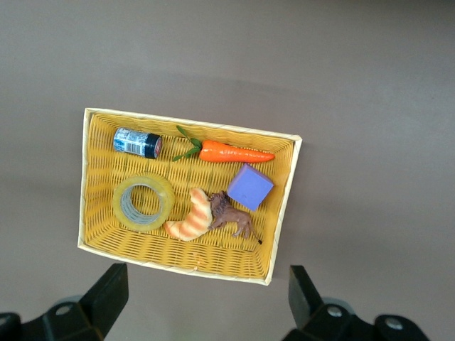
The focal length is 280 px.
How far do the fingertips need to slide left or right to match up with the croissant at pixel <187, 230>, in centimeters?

left 6.9

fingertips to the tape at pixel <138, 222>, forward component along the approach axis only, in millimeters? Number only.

372

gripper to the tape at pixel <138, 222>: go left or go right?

left

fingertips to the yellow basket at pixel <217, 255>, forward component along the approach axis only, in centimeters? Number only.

38.9

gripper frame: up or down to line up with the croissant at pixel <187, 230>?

down

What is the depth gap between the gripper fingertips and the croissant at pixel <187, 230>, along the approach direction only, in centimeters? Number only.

37.5

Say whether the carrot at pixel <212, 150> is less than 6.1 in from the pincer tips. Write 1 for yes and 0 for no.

0

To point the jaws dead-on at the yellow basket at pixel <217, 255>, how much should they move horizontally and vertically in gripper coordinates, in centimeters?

left 1.1, then down 16.0

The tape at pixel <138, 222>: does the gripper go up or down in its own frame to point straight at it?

down

